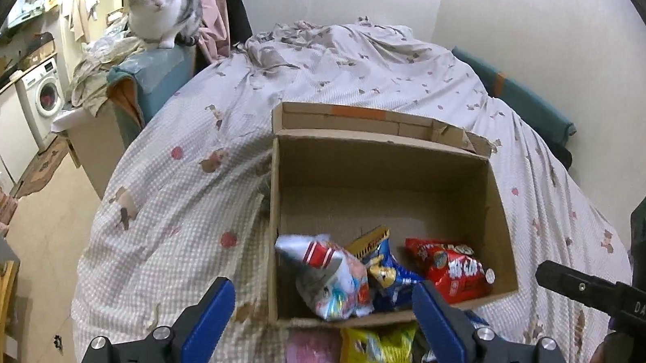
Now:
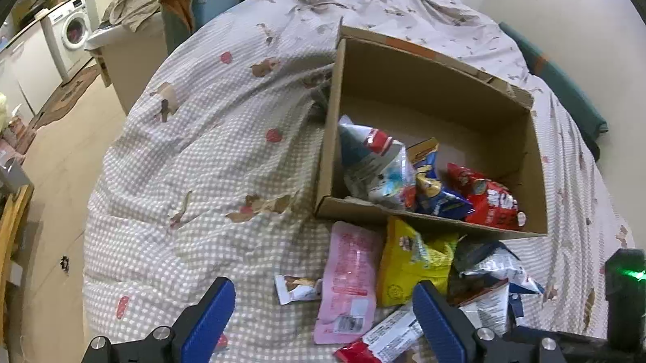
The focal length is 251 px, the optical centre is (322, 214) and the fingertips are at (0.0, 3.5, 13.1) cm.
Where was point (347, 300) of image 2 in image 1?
out of view
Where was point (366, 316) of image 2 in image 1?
out of view
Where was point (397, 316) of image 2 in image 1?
out of view
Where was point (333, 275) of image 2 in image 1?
out of view
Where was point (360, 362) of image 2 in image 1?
out of view
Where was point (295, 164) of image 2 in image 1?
[252, 268]
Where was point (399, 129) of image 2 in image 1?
[352, 213]
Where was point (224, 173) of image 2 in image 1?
[186, 285]
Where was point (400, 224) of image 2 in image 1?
[351, 331]
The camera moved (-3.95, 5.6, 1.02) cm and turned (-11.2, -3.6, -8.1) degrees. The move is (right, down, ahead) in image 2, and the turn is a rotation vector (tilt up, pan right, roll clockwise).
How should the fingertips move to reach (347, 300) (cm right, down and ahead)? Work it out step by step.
In image 1: out of view, so can't triangulate
Depth ≈ 20.7 cm
Right of the camera ≈ 2.2 cm
Down from the camera ≈ 7.4 cm
From the fingertips = (right, down, depth) - fingertips = (2.2, 7.4, 20.7) - (0.0, 3.5, 13.1) = (2.2, 3.9, 7.6) cm
Would closing now pinch that exact spot? no
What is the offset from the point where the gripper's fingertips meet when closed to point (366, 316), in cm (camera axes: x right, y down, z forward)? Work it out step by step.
In image 1: out of view, so can't triangulate
Depth ≈ 21.5 cm
Right of the camera ≈ 4.1 cm
Down from the camera ≈ 9.4 cm
From the fingertips = (right, down, depth) - fingertips = (4.1, 9.4, 21.5) - (0.0, 3.5, 13.1) = (4.1, 5.9, 8.4) cm
Would closing now pinch that exact spot? no
